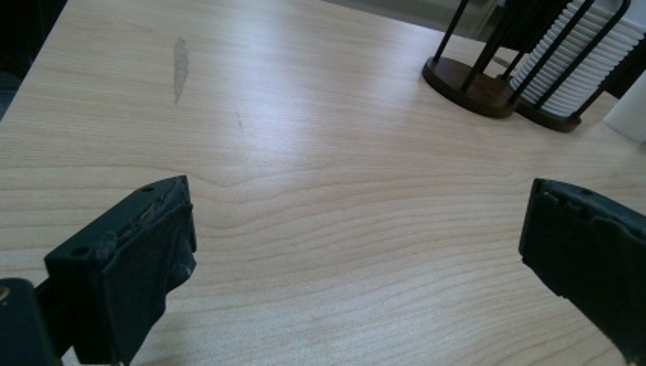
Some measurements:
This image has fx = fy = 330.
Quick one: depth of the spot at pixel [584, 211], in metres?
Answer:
0.069
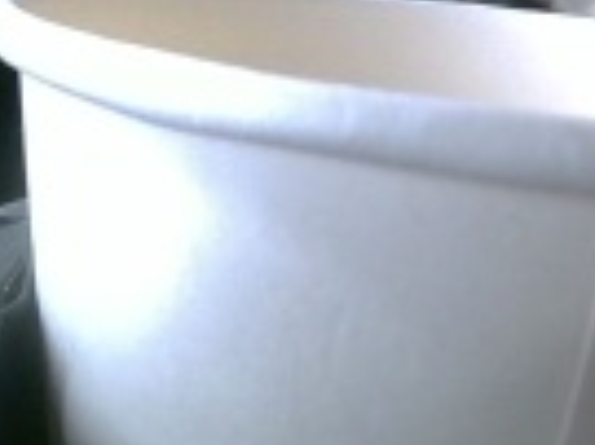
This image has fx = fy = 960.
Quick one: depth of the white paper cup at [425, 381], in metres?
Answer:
0.057
